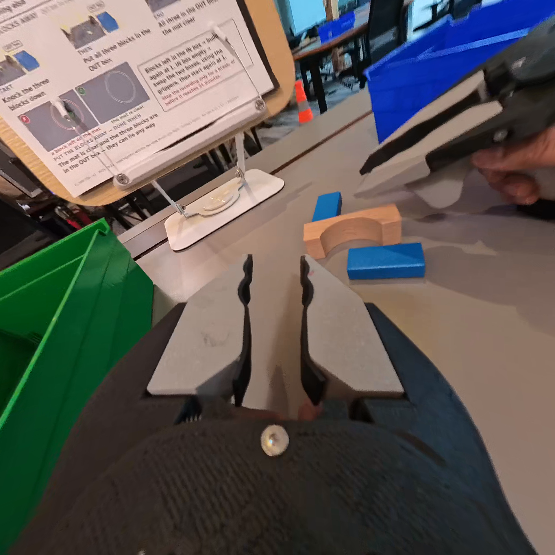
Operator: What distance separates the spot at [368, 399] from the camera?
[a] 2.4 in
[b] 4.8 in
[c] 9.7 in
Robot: a
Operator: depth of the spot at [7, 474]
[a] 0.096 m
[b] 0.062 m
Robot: a
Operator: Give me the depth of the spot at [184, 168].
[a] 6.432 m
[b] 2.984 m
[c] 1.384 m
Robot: c
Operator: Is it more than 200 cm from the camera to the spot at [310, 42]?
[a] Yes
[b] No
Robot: a
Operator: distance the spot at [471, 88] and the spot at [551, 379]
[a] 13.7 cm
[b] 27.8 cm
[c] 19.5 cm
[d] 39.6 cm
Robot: c
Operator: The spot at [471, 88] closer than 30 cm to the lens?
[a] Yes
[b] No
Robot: a
